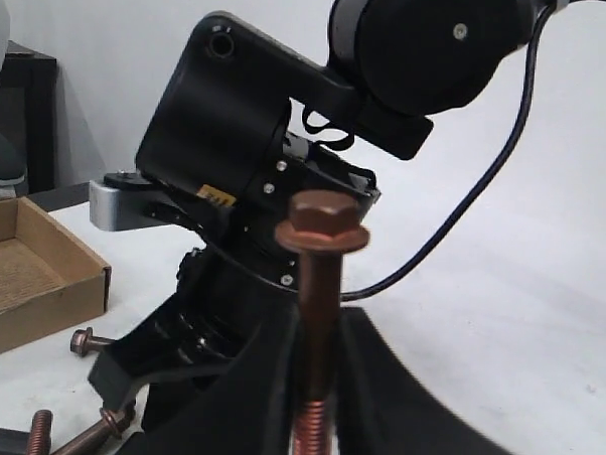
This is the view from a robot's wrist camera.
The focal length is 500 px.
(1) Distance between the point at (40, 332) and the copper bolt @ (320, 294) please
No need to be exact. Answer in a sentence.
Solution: A string stretched from the point at (40, 332) to the copper bolt @ (320, 294) would measure 312 mm.
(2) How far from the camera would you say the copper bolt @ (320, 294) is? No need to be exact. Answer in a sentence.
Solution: The copper bolt @ (320, 294) has a depth from the camera of 102 mm.
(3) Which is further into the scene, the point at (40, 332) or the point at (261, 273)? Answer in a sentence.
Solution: Given the point at (40, 332) and the point at (261, 273), the farther one from the lens is the point at (40, 332).
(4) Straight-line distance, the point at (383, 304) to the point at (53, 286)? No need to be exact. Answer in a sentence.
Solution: The point at (53, 286) lies at a distance from the point at (383, 304) of about 280 mm.
